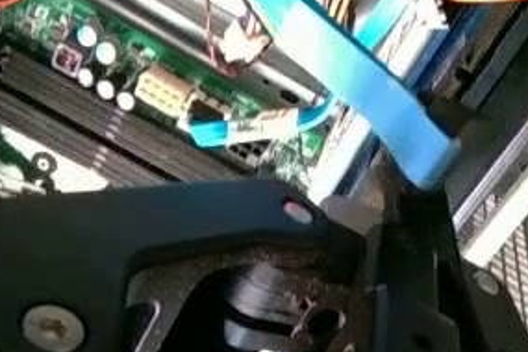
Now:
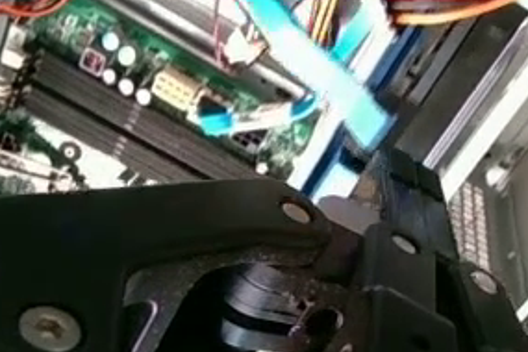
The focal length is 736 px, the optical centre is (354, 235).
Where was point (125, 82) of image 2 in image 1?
[104, 84]
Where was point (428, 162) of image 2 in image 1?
[478, 190]
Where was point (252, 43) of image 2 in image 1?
[253, 38]
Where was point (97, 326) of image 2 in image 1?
on the gripper
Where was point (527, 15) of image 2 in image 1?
out of view
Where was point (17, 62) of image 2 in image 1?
out of view
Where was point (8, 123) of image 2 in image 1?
out of view
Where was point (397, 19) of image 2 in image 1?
out of view
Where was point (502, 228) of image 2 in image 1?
out of view
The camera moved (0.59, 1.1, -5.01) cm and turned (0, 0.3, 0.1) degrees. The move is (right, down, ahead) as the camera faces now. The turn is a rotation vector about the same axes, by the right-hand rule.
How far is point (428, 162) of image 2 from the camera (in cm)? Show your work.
Match in image 1: (478, 190)
Lens distortion: small
With the camera's turn undone = (478, 190) rotated by (0, -0.3, -0.1) degrees = (474, 190)
Disparity in x = 474 - 428 = 46 px
Pixels from centre = 474 - 354 = 120 px
Depth = (focal length * move right - pixels from centre * move ahead) / disparity = (736 * 0.59 - 120 * (-5.01)) / 46 = (434.24 - (-601.2)) / 46 = 1035.44 / 46 = 22.5 cm
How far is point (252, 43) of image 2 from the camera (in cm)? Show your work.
Match in image 1: (253, 38)
Lens distortion: small
With the camera's turn undone = (253, 38) rotated by (0, -0.3, -0.1) degrees = (249, 38)
Disparity in y = 38 - 43 = -5 px, too small to triangulate
Estimated depth: about 33.5 cm
